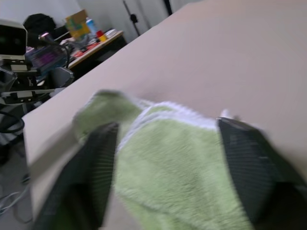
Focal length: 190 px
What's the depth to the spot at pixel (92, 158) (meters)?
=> The spot at pixel (92, 158) lies at roughly 0.068 m from the camera.
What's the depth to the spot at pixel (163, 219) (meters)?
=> The spot at pixel (163, 219) lies at roughly 0.145 m from the camera.
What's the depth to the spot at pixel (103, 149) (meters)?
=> The spot at pixel (103, 149) lies at roughly 0.076 m from the camera.
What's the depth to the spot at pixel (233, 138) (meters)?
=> The spot at pixel (233, 138) lies at roughly 0.084 m from the camera.
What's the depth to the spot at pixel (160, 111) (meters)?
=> The spot at pixel (160, 111) lies at roughly 0.240 m from the camera.
